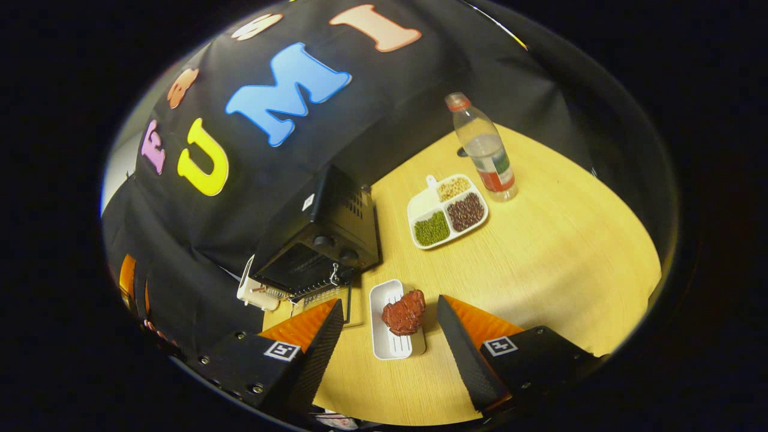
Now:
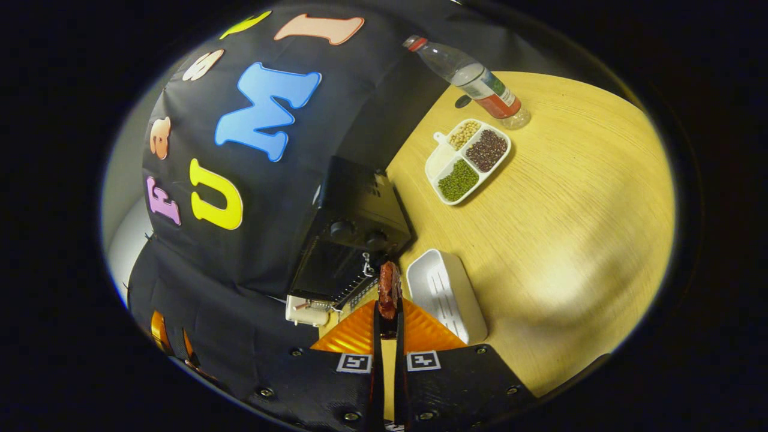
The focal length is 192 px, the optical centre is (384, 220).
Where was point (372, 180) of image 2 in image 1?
[358, 199]
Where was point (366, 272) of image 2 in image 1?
[332, 280]
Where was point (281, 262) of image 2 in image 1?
[244, 240]
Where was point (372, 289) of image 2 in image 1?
[332, 294]
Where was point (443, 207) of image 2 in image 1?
[412, 246]
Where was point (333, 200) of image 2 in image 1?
[324, 216]
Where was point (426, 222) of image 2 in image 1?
[394, 252]
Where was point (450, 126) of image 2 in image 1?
[444, 174]
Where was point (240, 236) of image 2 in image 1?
[213, 204]
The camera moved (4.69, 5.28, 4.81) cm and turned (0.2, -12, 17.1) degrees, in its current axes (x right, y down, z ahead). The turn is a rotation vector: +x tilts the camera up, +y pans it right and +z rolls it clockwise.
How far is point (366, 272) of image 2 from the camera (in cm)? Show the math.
Same point in image 1: (332, 280)
Lens distortion: too large to triangulate
Depth ≈ 35.8 cm
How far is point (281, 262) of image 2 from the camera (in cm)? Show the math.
Same point in image 1: (244, 240)
Lens distortion: too large to triangulate
Depth ≈ 79.8 cm
